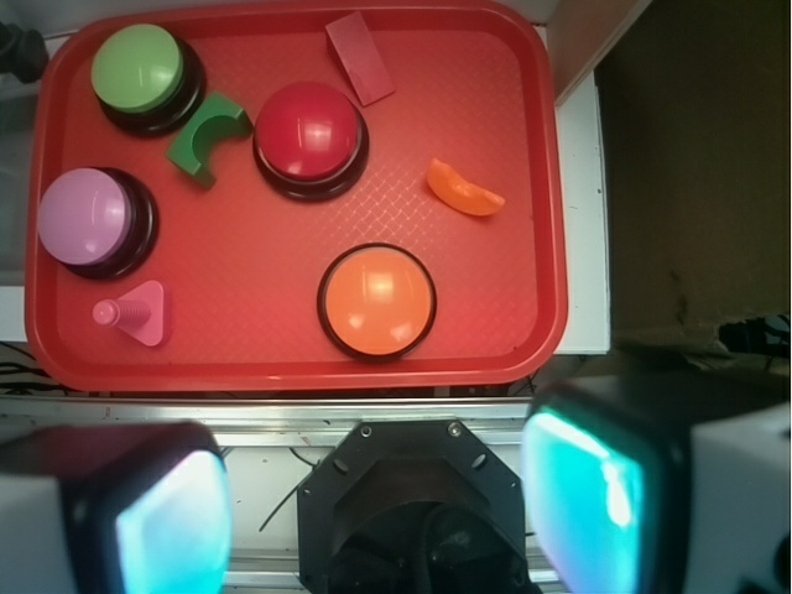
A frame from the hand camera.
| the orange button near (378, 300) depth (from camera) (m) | 0.280 |
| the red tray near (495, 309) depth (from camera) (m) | 0.317 |
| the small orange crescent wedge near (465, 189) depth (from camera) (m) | 0.300 |
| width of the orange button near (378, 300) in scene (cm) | 8.2 |
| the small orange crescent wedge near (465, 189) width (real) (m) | 0.024 |
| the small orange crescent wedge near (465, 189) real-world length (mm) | 60 |
